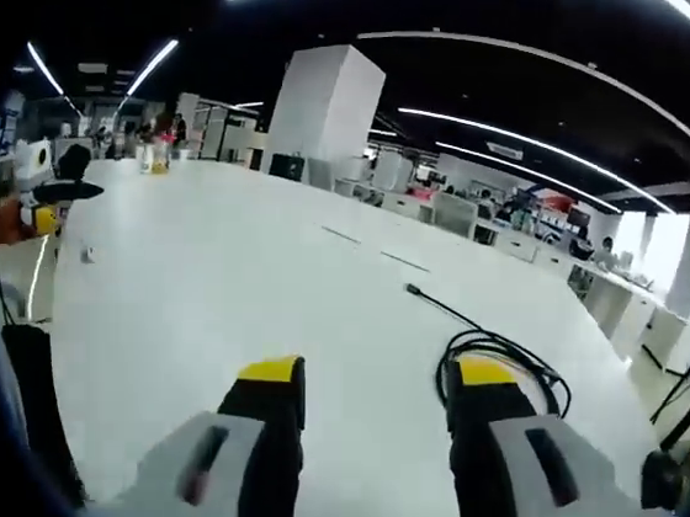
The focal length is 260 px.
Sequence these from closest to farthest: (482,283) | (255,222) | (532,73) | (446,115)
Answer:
1. (482,283)
2. (255,222)
3. (532,73)
4. (446,115)

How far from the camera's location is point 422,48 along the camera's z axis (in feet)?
7.86

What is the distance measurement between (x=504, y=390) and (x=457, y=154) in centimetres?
587.0

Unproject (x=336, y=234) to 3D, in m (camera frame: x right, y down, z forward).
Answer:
(-0.019, -0.056, 0.612)

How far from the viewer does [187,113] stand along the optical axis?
5091mm

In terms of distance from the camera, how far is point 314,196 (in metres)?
1.14

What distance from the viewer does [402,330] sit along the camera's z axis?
284 millimetres

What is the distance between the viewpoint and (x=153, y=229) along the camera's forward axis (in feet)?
1.24

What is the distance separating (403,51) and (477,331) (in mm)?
3709

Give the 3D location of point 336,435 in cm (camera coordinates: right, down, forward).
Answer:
(-0.9, 11.7, 14.4)

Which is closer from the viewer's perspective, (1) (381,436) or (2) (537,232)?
(1) (381,436)

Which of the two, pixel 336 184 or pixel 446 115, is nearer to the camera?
pixel 336 184

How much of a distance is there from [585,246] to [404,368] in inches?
133.58

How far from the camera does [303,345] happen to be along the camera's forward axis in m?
0.23

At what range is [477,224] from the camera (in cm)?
208.1

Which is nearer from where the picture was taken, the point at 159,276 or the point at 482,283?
the point at 159,276

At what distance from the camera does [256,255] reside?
0.39 metres

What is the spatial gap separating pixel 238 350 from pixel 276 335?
43 millimetres

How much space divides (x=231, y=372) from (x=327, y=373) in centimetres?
7.8

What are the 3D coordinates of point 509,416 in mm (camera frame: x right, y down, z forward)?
(49, 50, 57)

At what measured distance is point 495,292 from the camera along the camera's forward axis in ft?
1.53

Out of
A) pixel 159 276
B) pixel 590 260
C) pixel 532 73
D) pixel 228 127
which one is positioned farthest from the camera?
pixel 228 127

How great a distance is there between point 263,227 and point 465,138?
215.58 inches
